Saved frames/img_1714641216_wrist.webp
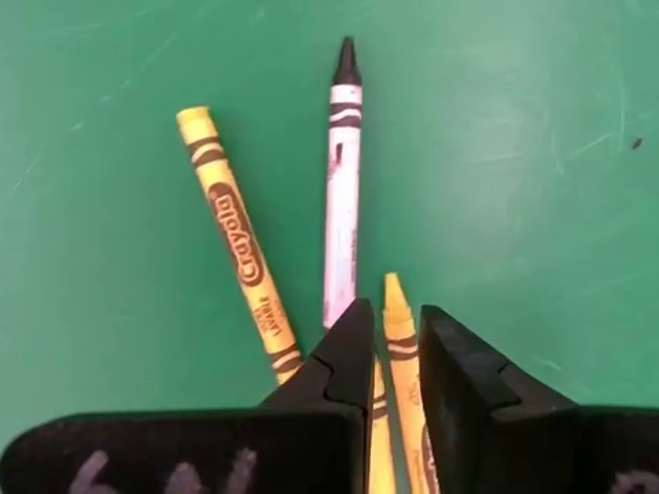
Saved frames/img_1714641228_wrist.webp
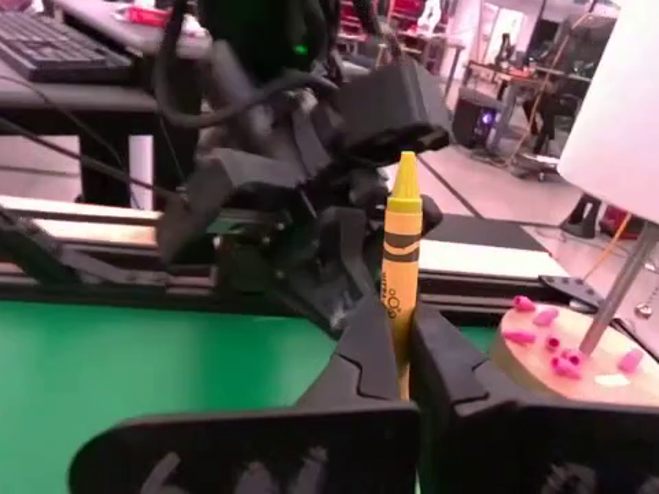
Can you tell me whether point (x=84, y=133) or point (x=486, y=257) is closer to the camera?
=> point (x=486, y=257)
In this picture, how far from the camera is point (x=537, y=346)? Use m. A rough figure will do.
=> 0.34 metres
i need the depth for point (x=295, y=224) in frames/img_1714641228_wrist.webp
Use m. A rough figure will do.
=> 0.23 metres
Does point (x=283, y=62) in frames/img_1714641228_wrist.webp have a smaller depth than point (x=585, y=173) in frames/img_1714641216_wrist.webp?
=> nope
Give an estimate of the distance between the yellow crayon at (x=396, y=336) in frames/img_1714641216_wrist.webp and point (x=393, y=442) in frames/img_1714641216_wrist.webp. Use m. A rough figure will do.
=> 0.03 metres
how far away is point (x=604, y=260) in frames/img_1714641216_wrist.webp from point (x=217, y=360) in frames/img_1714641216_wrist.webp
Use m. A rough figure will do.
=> 0.12 metres
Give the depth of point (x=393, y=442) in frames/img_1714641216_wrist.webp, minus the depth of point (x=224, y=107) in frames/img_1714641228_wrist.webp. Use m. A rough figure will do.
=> -0.11 metres
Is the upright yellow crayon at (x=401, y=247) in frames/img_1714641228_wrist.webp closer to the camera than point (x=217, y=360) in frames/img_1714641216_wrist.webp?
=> yep
